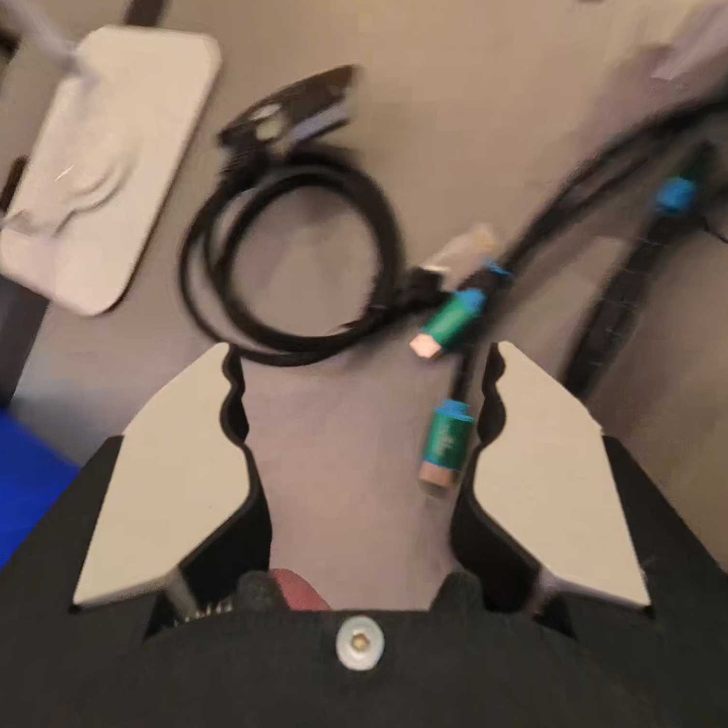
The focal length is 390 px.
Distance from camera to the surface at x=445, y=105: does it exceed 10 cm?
yes
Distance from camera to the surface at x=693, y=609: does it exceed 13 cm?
no
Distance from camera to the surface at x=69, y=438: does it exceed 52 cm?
no
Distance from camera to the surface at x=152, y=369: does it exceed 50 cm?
no
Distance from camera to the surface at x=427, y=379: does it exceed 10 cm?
yes
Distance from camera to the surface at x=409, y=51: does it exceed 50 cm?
no
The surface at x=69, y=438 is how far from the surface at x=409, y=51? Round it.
About 35 cm, straight-line.
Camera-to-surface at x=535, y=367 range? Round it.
Depth: 11 cm.
